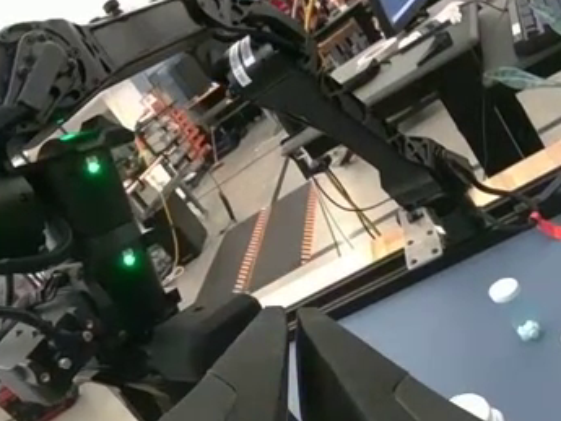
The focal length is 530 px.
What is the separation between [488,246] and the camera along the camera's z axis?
676mm

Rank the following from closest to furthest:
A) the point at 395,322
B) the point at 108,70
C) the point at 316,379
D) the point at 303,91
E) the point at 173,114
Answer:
the point at 316,379, the point at 108,70, the point at 303,91, the point at 395,322, the point at 173,114

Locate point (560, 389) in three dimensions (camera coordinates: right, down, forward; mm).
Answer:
(233, 150, 447)

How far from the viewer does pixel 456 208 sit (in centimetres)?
68.0

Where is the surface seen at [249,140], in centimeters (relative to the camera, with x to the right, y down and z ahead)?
(-31.1, -67.3, 514.2)

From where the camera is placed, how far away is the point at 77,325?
27.9 centimetres

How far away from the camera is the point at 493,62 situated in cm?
100.9

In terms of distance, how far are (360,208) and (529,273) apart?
0.91m

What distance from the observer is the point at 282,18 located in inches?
18.75

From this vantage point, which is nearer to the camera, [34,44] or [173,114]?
[34,44]

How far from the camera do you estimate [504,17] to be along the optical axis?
1.16 metres

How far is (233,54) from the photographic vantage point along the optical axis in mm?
493

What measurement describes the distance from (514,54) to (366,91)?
28.6 centimetres

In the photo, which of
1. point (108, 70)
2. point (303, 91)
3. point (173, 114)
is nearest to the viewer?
point (108, 70)

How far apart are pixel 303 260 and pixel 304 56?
2.59 metres

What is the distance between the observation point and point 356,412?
64 mm

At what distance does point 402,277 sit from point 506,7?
0.79m

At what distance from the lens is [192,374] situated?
26.6 cm

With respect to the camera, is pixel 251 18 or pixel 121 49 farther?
pixel 251 18

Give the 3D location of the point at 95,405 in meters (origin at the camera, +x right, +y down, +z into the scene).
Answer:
(-1.154, 1.212, 3.134)

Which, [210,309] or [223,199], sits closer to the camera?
[210,309]

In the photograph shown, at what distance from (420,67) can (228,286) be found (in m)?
2.53

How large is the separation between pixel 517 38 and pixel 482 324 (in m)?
0.61
